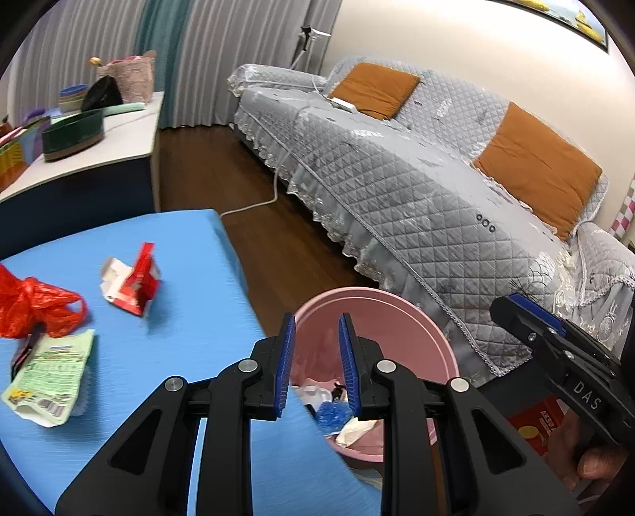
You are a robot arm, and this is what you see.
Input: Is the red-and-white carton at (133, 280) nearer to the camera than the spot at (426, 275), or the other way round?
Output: The red-and-white carton at (133, 280).
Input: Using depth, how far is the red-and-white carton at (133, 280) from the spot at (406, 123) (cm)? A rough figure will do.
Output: 137 cm.
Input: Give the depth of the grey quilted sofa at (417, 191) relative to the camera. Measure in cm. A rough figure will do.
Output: 51 cm.
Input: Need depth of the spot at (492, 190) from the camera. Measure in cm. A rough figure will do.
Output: 61 cm.
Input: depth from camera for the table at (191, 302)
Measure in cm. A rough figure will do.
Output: 23 cm.
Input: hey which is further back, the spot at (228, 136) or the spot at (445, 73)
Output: The spot at (228, 136).
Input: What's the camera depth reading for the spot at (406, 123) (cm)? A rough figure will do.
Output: 112 cm.
